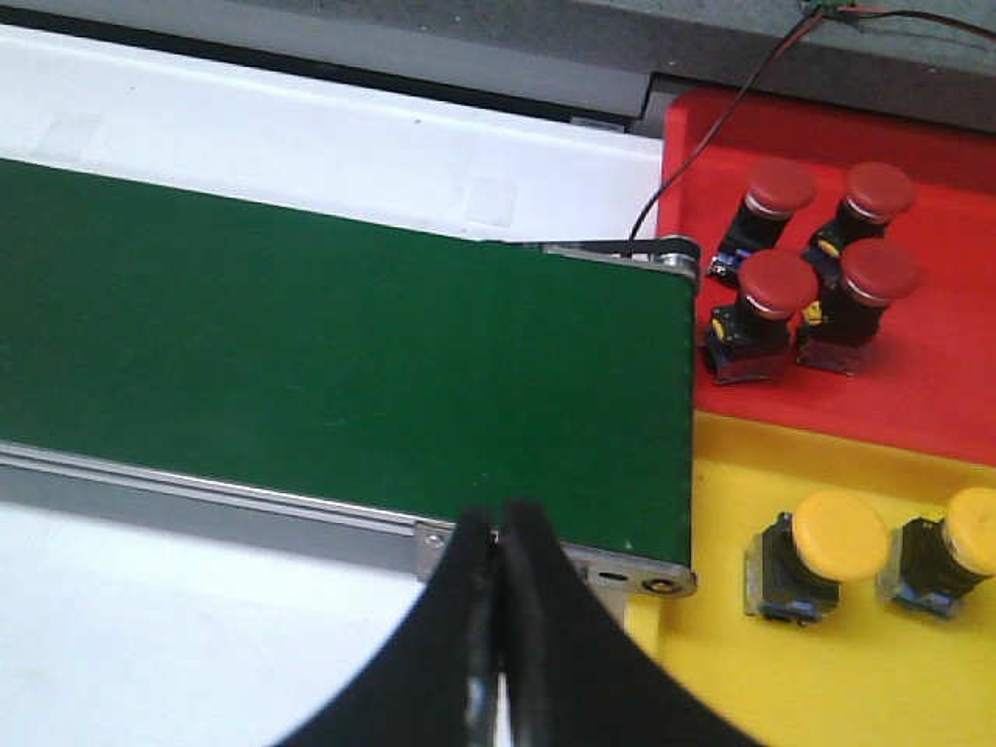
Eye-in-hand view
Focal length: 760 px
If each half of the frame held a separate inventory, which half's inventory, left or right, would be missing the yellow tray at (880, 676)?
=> left
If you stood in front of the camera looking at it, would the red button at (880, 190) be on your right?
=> no
